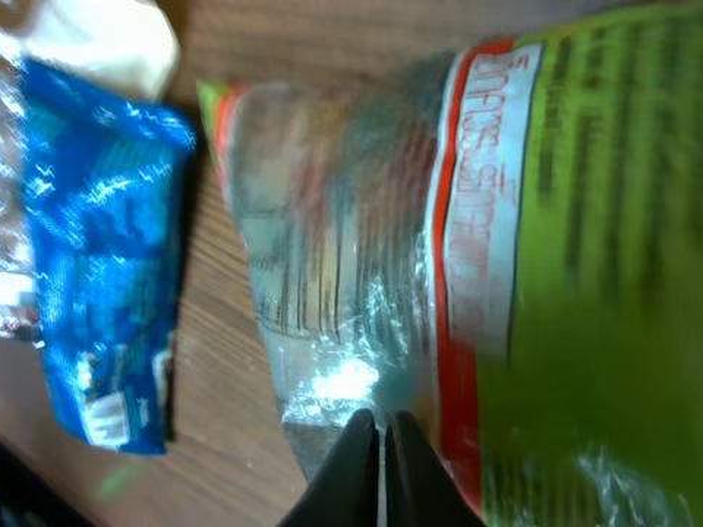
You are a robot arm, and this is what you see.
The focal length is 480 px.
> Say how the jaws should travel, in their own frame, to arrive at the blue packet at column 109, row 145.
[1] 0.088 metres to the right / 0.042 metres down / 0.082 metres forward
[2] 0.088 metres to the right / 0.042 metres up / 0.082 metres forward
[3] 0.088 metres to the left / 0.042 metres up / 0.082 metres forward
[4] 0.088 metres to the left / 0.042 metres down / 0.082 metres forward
3
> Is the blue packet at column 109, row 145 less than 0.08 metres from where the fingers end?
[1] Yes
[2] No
2
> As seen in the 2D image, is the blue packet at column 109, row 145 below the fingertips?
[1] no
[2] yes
1
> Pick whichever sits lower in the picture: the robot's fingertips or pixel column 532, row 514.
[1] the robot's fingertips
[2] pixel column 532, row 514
2
